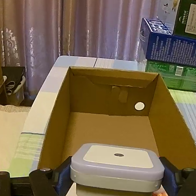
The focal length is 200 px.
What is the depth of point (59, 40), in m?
1.500
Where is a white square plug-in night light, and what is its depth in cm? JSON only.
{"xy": [117, 165], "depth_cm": 11.6}
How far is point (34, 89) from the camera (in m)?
1.747
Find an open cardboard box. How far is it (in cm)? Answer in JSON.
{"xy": [114, 113], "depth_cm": 51.3}
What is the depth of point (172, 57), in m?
0.594
